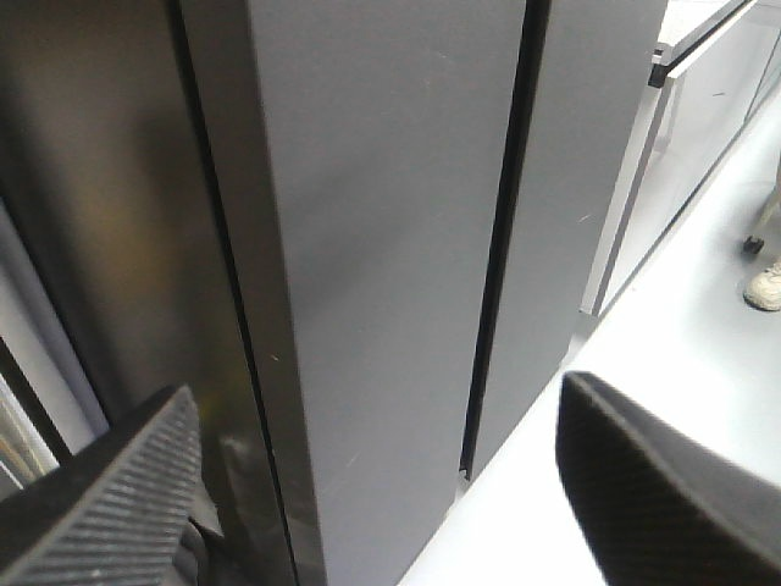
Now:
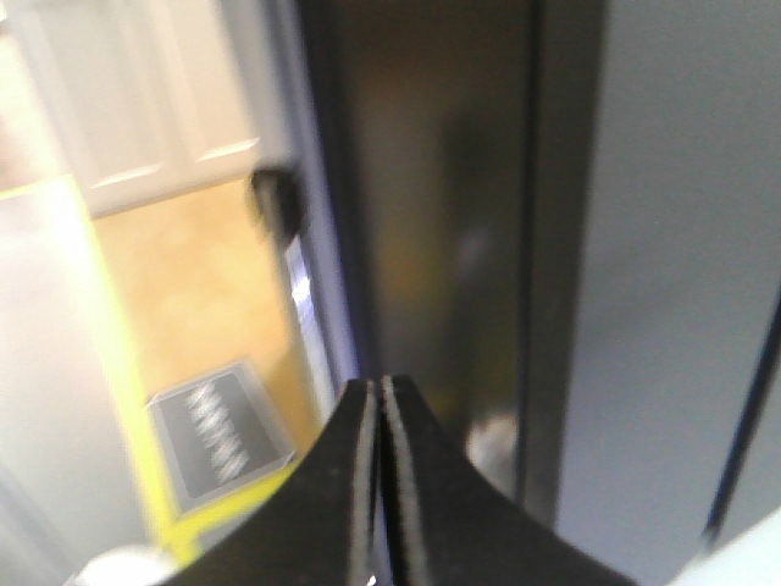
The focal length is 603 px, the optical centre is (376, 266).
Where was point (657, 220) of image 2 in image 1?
[359, 259]
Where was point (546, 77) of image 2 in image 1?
[208, 137]
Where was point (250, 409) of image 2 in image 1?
out of view
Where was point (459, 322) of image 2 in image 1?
[191, 367]
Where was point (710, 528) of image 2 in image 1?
[465, 467]
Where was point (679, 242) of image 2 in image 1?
[386, 269]
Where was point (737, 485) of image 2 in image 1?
[480, 429]
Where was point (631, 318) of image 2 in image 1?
[355, 348]
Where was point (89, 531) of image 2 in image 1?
out of view
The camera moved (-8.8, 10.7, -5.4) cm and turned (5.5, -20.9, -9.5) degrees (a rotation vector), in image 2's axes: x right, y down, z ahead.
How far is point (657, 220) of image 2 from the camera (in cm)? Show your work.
In image 1: (359, 259)
Lens distortion: small
Without the rotation = (359, 259) rotated by (-5.5, 20.9, 9.5) degrees = (583, 335)
Disparity in y = 335 - 220 = 115 px
Pixels from centre = 335 - 266 = 69 px
Depth = (focal length * move down - pixels from centre * move ahead) / disparity = (603 * 10.7 - 69 * (-5.4)) / 115 = (6452.1 - (-372.6)) / 115 = 6824.7 / 115 = 59.3 cm
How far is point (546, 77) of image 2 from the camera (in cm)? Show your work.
In image 1: (208, 137)
Lens distortion: small
Without the rotation = (208, 137) rotated by (-5.5, 20.9, 9.5) degrees = (450, 193)
Disparity in y = 193 - 77 = 116 px
Pixels from centre = 193 - 266 = -73 px
Depth = (focal length * move down - pixels from centre * move ahead) / disparity = (603 * 10.7 - (-73) * (-5.4)) / 116 = (6452.1 - 394.2) / 116 = 6057.9 / 116 = 52.2 cm
